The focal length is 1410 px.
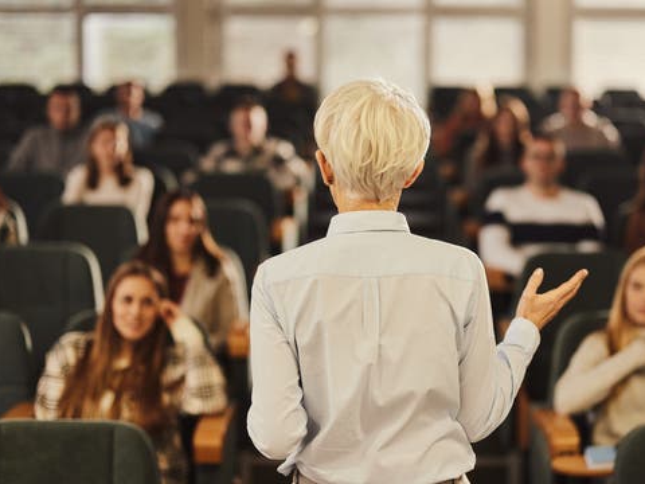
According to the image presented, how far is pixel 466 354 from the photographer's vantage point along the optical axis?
78.5 inches

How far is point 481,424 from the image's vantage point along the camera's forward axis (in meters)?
2.01

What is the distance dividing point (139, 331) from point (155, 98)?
8588mm

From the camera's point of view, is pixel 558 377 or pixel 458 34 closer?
pixel 558 377

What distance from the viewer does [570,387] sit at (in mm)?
3854

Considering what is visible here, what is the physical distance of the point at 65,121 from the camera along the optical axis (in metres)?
8.54

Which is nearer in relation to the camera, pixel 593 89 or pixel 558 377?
pixel 558 377

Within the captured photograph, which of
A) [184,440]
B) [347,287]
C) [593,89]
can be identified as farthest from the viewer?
[593,89]

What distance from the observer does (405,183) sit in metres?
1.98

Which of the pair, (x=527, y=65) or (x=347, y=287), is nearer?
(x=347, y=287)

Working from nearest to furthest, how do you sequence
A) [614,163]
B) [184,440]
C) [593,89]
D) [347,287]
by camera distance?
[347,287], [184,440], [614,163], [593,89]

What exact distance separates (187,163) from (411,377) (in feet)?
20.9

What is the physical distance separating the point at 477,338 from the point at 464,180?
6969 millimetres

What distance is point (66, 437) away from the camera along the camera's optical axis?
300cm

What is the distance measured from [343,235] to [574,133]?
7644 mm

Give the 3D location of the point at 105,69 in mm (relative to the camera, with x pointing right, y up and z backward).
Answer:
(-2269, 1806, -14831)

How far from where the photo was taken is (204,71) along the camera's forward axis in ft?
47.7

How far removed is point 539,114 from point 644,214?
5.87 metres

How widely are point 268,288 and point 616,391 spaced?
2.14m

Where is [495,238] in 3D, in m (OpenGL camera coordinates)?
(0.73, 0.01, -5.99)

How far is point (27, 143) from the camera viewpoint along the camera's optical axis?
27.7ft

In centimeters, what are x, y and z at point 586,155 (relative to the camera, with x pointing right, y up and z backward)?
(151, 50, -803)

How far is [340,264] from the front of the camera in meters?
1.97
